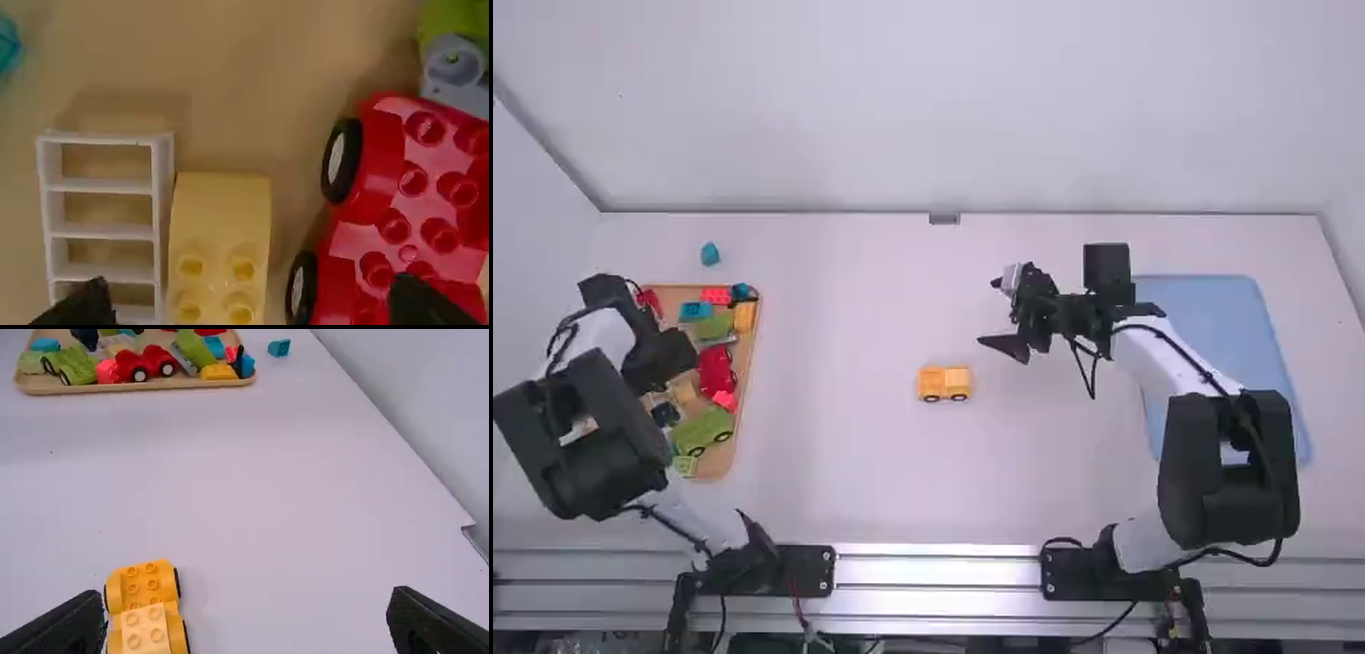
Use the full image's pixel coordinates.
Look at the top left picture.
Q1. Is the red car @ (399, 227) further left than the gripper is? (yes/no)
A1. No

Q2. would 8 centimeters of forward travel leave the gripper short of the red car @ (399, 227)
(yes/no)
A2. No

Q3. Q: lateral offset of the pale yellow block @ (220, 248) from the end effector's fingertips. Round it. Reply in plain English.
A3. To be in line with the pale yellow block @ (220, 248), the fingertips should slide 1 centimeter left.

